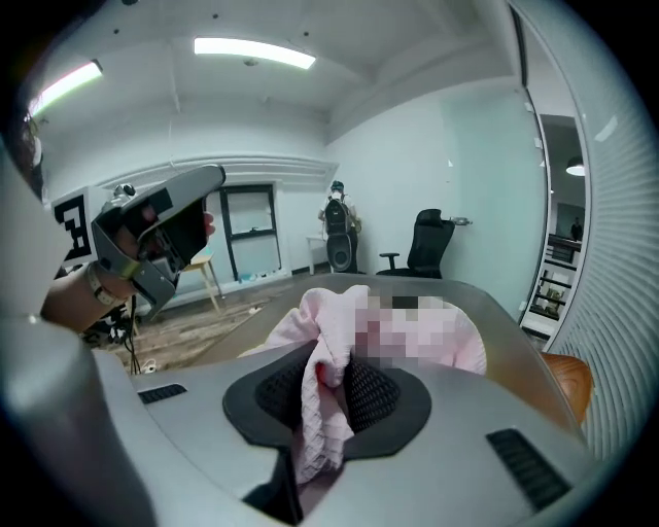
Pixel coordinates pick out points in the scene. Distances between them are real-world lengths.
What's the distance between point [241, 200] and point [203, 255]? Roughly 1.25 m in a straight line.
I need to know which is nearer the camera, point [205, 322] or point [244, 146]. Point [205, 322] is closest.
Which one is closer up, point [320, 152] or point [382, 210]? point [382, 210]
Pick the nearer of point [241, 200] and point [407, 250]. Point [407, 250] is closer.
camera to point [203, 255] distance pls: Roughly 1.80 m from the viewpoint.
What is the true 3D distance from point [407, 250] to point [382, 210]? Best guess: 0.66 m.
